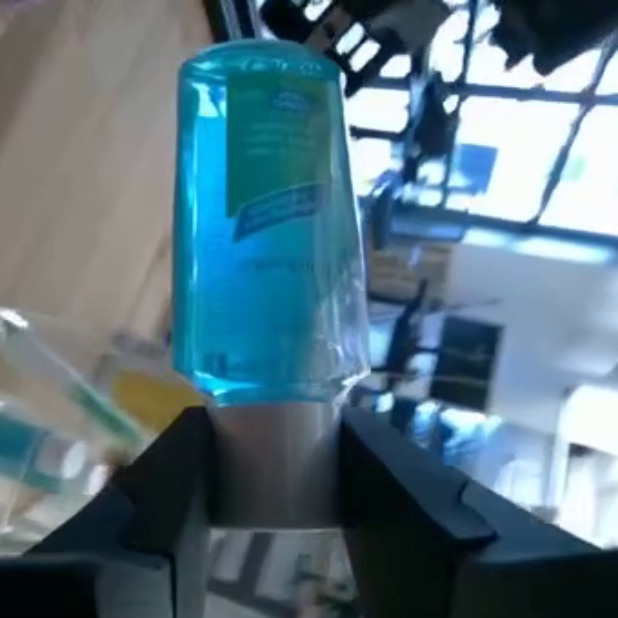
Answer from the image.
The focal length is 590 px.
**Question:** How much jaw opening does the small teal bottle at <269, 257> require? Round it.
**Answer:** 3 cm

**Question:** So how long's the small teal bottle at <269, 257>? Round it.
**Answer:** 6 cm

